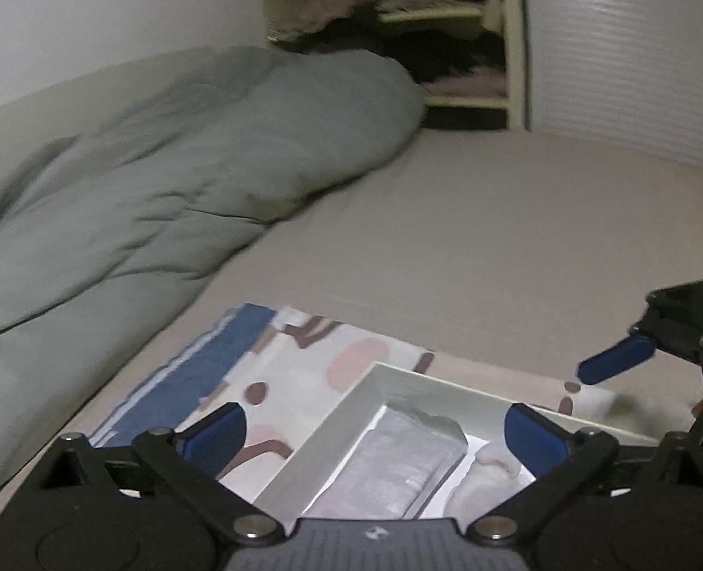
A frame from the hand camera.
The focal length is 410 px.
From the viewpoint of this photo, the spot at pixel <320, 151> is 73.4 centimeters away.
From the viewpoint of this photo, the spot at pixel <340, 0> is 103.9 centimeters away.
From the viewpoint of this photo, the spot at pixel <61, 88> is 69.2 centimeters away.
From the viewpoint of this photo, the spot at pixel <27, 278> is 38.3 centimeters away.
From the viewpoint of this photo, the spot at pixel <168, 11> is 87.7 centimeters away.
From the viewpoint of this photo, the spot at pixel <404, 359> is 34.7 centimeters away.
